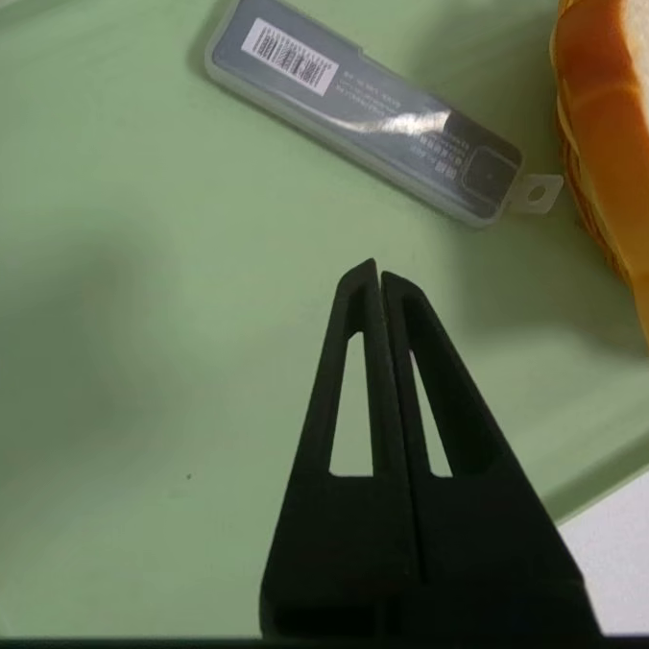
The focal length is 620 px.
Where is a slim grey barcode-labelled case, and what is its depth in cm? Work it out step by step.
Position in the image: (375, 117)
Opposite edges: (219, 25), (543, 212)
Span in the image = sqrt((543 - 219)^2 + (212 - 25)^2) = 374 px
Real span: about 13.7 cm
Depth = focal length * real span / span in the image = 620 * 13.7 / 374 = 22.7 cm
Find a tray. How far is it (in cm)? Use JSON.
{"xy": [1, 341], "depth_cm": 22.2}
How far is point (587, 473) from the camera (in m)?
0.262
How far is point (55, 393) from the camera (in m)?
0.226
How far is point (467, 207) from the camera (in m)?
0.240
